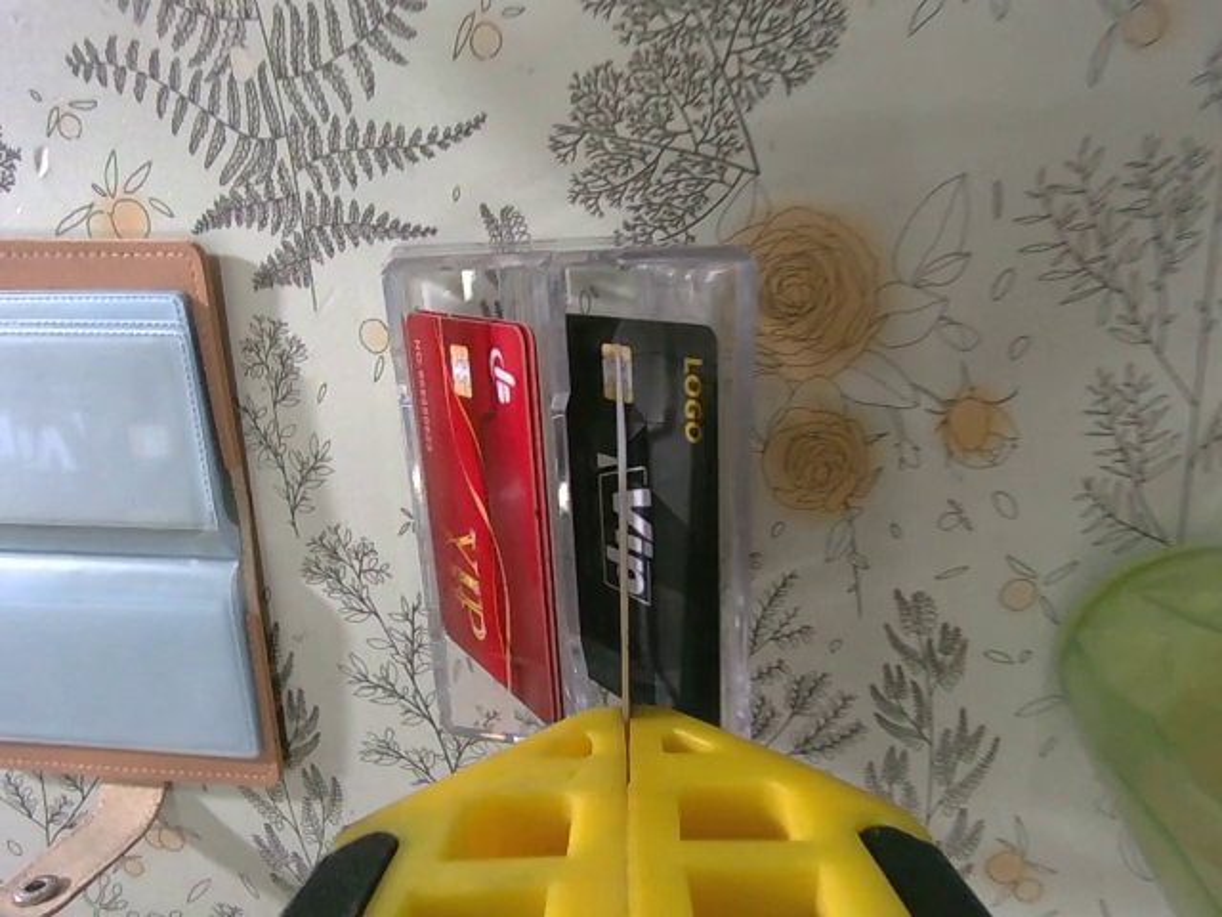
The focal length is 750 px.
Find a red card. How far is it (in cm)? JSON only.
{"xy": [487, 518], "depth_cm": 16.3}
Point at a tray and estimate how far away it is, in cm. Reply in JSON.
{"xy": [411, 287], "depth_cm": 17.8}
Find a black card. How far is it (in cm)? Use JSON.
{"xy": [669, 505], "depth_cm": 14.0}
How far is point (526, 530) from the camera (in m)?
0.150
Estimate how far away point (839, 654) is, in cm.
20.3
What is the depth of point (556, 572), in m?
0.147
